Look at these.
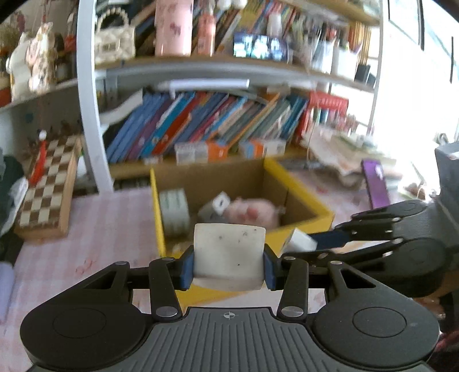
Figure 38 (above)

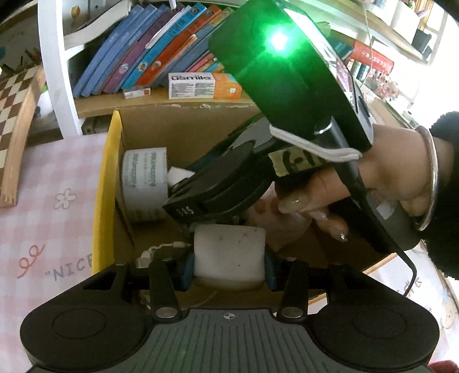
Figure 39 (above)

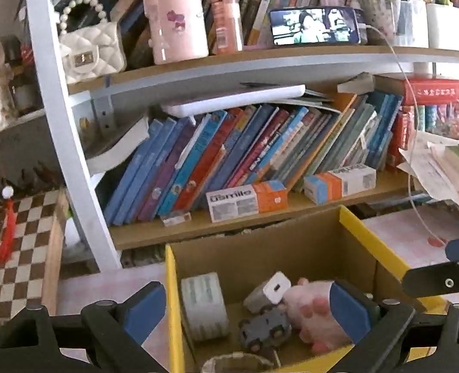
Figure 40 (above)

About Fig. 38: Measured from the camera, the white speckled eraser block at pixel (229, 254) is 12.2 centimetres away.
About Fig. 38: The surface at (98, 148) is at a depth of 43.3 centimetres.
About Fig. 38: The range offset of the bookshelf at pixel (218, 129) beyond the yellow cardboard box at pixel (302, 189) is 26.9 centimetres.
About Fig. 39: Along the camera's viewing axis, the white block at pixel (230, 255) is 12.1 centimetres out.
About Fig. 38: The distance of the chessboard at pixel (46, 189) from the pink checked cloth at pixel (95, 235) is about 16.9 centimetres.
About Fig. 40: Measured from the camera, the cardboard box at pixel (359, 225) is 36.1 centimetres away.
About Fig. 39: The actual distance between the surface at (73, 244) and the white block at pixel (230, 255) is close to 20.9 centimetres.
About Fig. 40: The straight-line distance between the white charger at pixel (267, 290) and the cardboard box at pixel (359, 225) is 13.6 centimetres.
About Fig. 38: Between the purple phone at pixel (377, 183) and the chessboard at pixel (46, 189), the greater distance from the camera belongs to the purple phone.
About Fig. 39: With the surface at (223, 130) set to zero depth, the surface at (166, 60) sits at 9.8 centimetres.
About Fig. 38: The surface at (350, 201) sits 52.0 centimetres from the camera.
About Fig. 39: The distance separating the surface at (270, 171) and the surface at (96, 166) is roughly 29.0 centimetres.
